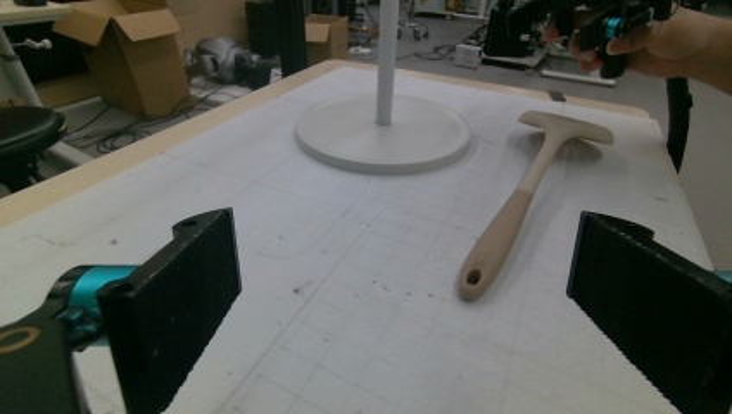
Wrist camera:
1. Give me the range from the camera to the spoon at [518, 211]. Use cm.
29.8 cm
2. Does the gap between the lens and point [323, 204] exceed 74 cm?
Nope
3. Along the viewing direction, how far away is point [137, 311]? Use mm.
59 mm
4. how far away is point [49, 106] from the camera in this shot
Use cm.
211.4 cm
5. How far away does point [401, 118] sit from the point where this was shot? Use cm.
46.8 cm
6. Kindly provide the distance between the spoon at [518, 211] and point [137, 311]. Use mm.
287 mm
